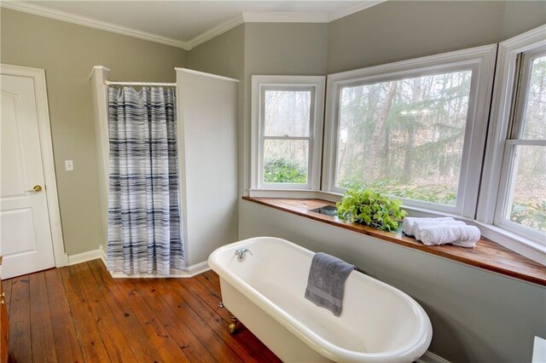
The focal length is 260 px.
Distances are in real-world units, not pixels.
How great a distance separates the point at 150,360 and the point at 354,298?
1.37 meters

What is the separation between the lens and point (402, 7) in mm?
1993

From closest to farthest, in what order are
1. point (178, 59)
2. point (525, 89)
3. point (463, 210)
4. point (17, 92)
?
point (525, 89), point (463, 210), point (17, 92), point (178, 59)

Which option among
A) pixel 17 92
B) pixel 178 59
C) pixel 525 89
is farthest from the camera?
pixel 178 59

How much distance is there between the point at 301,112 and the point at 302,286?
1.65 metres

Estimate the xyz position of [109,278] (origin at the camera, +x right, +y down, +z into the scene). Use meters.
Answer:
(-1.63, 0.97, 2.60)

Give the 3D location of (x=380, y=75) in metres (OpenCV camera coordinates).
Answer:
(0.89, -0.88, 2.16)

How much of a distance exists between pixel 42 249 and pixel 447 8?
4.13m

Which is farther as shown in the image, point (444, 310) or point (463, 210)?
point (463, 210)

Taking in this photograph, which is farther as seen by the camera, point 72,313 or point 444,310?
point 72,313

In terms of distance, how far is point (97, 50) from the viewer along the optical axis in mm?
2736

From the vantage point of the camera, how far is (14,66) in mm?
2344

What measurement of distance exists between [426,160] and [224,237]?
2081mm

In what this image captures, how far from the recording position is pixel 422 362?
168 centimetres

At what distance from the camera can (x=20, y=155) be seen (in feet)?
8.10

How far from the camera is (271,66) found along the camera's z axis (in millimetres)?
2578

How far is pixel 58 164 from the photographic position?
2.66 m

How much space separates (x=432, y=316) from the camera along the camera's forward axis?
157 centimetres

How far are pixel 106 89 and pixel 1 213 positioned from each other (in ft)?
5.03

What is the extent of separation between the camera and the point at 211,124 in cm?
257

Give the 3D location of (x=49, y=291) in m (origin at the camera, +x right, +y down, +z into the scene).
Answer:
(-2.03, 1.00, 2.36)

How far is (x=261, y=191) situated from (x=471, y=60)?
2.00m
